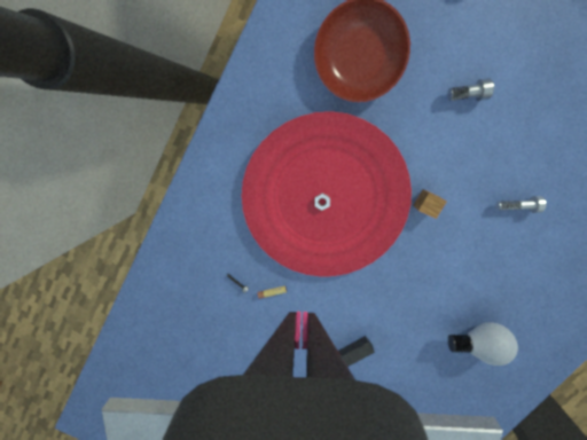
How far off is the bolt at (239, 283) from whoever took this picture?
19.8 inches
I'd like the distance from the camera to the nut at (321, 196).
17.7 inches
Calculate the distance from the bowl at (362, 49) to the cube at (429, 203).
8.1 inches
How far are the point at (239, 76) and the bolt at (239, 283) from each other?
11.3 inches
Give the depth of the battery at (272, 291) relative to the camera.
19.8 inches
Could you figure out which of the point at (235, 28) and the block at (357, 351) is farther away?
the point at (235, 28)
The cube at (429, 203) closer than 10 inches to the lens? Return a boolean.
false
What's the straight distance from the plate at (337, 172) over to the battery at (272, 291)?
7.9 inches
